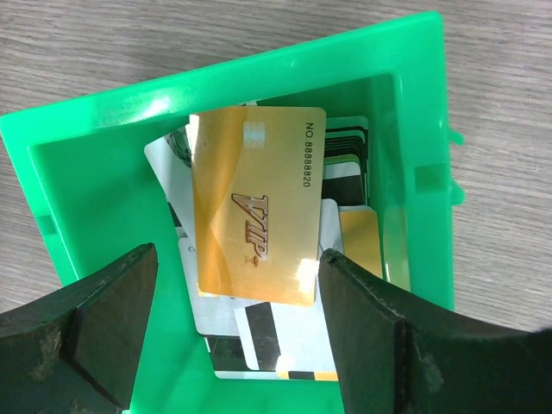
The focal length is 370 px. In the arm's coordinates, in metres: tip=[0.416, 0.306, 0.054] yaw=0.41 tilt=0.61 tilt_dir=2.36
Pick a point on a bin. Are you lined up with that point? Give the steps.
Bin: at (367, 72)
Going straight down, the gripper lands at: (243, 244)
Error right in the picture ≈ 0.041 m
Error up in the picture ≈ 0.067 m
Picture right, in the arm's axes = (cos(yaw), sin(yaw)) = (cos(0.41), sin(0.41)) = (0.917, 0.399)
Picture up, in the arm's axes = (-sin(yaw), cos(yaw)) = (-0.399, 0.917)
Move = error right × picture right + error up × picture up = 0.041 × (0.917, 0.399) + 0.067 × (-0.399, 0.917) = (0.011, 0.078) m
Target = tip + move = (0.416, 0.306) + (0.011, 0.078) = (0.427, 0.384) m
Length of the move = √(0.011² + 0.078²) = 0.079 m
Lined up (within 0.02 m)? 0.079 ≥ 0.02, so no
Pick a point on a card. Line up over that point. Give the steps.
Card: at (256, 144)
Going straight down, the gripper lands at: (243, 244)
Error right in the picture ≈ 0.006 m
Error up in the picture ≈ 0.043 m
Picture right, in the arm's axes = (cos(yaw), sin(yaw)) = (cos(0.41), sin(0.41)) = (0.917, 0.399)
Picture up, in the arm's axes = (-sin(yaw), cos(yaw)) = (-0.399, 0.917)
Move = error right × picture right + error up × picture up = 0.006 × (0.917, 0.399) + 0.043 × (-0.399, 0.917) = (-0.012, 0.042) m
Target = tip + move = (0.416, 0.306) + (-0.012, 0.042) = (0.404, 0.348) m
Length of the move = √((-0.012)² + 0.042²) = 0.044 m
Lined up before the move (within 0.02 m)? 0.044 ≥ 0.02, so no
